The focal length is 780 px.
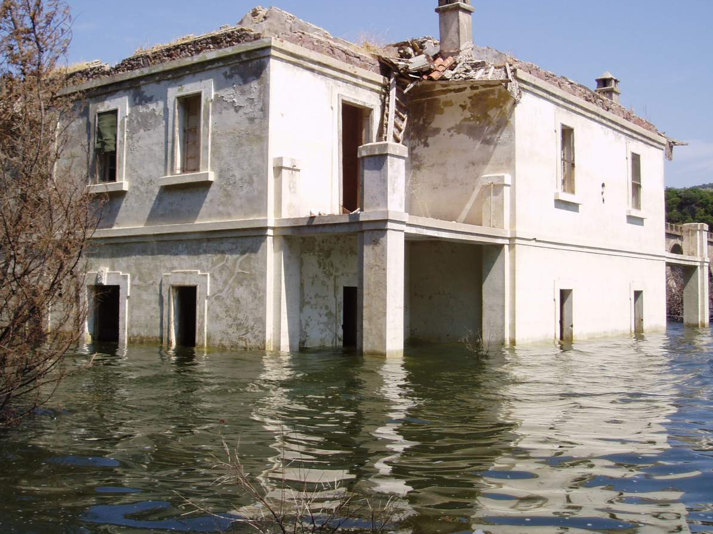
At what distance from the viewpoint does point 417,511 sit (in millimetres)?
4870

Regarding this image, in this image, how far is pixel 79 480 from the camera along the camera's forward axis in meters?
5.57

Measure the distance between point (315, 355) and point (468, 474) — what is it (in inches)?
356

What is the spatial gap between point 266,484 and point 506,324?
39.6ft

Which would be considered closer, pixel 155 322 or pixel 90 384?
pixel 90 384

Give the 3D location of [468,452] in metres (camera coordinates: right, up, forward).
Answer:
(0.93, -1.54, 6.49)

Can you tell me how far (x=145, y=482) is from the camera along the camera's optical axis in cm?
551

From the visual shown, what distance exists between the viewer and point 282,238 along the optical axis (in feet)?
49.4

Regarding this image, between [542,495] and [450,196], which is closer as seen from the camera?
[542,495]

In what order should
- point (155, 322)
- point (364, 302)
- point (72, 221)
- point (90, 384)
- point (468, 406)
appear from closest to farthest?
point (72, 221) → point (468, 406) → point (90, 384) → point (364, 302) → point (155, 322)

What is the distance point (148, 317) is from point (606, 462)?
12.5 metres

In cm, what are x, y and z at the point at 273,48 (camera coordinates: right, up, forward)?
(-159, 418, 1496)

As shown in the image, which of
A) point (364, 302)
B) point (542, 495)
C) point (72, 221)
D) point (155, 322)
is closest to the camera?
point (542, 495)

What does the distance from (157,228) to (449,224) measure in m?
6.22

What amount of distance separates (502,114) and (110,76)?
8868mm

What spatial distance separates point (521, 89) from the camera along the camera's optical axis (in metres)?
17.6

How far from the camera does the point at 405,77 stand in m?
17.9

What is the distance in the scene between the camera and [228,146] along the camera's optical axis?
15592 millimetres

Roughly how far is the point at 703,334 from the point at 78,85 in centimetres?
1890

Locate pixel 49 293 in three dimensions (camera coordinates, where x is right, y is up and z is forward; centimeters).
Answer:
(-272, -24, 690)

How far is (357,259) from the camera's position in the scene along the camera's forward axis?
1660cm

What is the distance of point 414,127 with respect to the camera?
18676mm

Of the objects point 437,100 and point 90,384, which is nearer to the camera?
point 90,384
